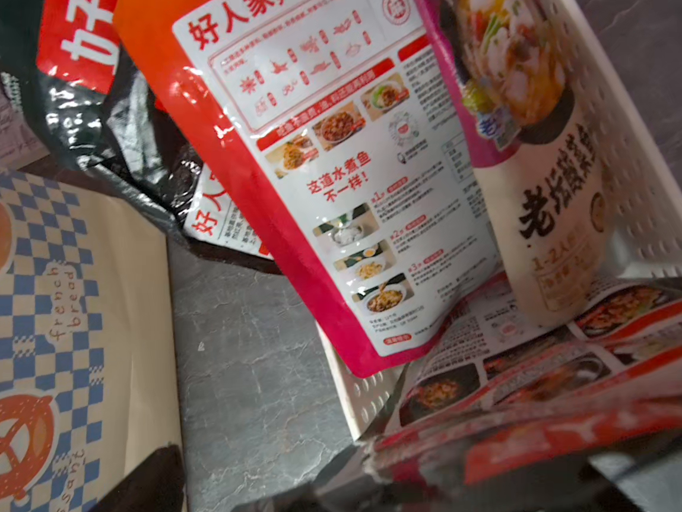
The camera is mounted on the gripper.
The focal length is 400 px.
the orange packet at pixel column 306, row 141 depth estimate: 19.5 cm
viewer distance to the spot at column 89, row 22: 19.2 cm
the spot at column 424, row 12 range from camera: 15.6 cm
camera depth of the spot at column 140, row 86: 19.9 cm
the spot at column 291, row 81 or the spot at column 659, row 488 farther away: the spot at column 659, row 488
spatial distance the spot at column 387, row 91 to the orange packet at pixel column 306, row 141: 4.6 cm
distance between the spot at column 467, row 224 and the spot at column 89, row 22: 21.1 cm
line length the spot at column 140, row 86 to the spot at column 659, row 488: 37.8 cm
